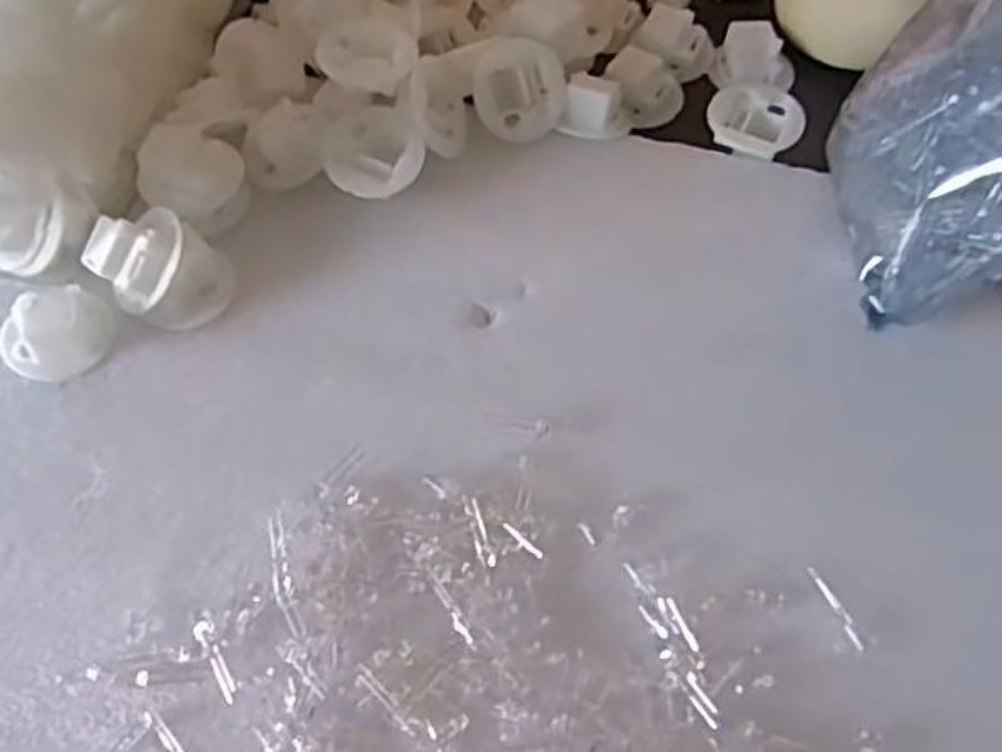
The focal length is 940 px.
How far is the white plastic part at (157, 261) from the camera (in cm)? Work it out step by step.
Edges: (99, 217), (215, 317)
Actual size: about 4.7 cm
Size in the image = sqrt((215 - 99)^2 + (317 - 217)^2) = 153 px
Distance = focal length * actual size / size in the image = 940 * 4.7 / 153 = 28.9 cm
